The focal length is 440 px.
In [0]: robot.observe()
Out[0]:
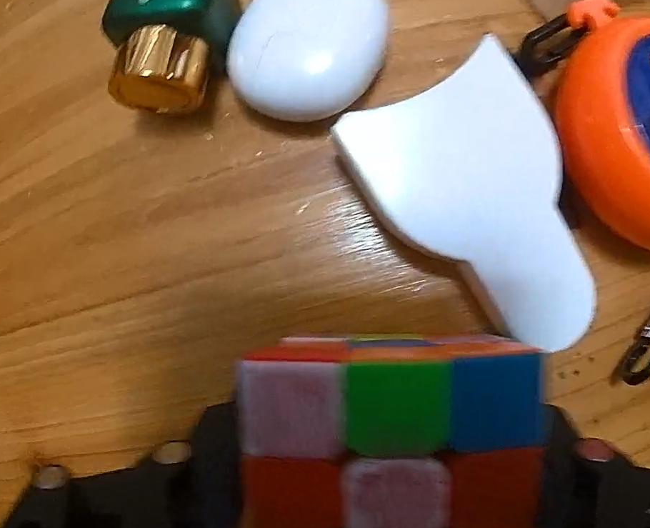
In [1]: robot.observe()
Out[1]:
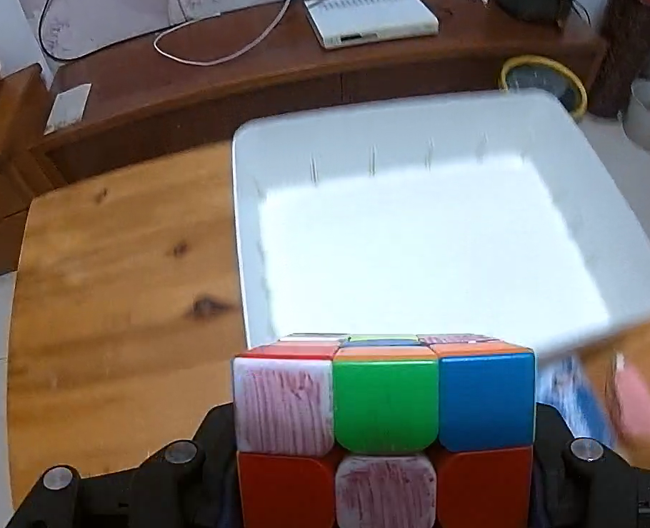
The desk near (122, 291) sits 38cm from the camera.
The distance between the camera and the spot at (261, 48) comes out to 104cm.
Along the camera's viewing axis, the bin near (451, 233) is 38cm out.
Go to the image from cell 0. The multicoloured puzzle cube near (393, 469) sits 7cm from the camera.
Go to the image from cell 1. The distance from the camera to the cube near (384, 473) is 7cm.
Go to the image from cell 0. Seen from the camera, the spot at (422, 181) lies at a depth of 10cm.
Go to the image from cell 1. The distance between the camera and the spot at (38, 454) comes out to 30cm.
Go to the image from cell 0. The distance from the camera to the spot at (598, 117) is 9cm.
